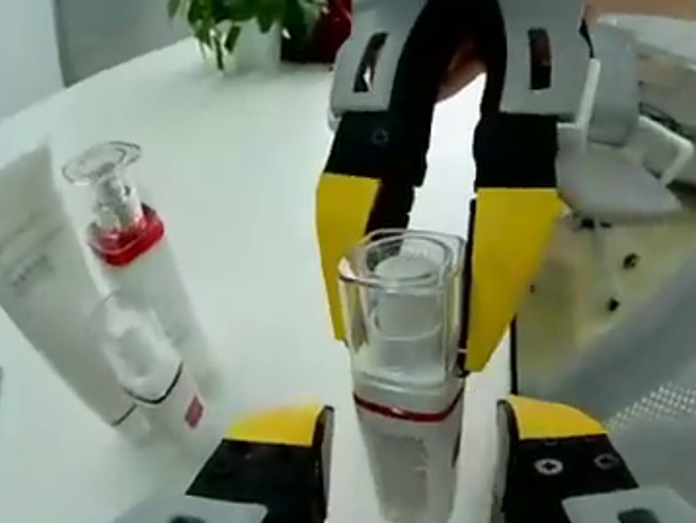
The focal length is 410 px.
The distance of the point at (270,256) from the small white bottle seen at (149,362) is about 21 centimeters.
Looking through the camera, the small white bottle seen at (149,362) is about 16 centimeters away.
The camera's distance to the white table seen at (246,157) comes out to 53 centimeters.
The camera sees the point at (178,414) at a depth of 18 centimeters.
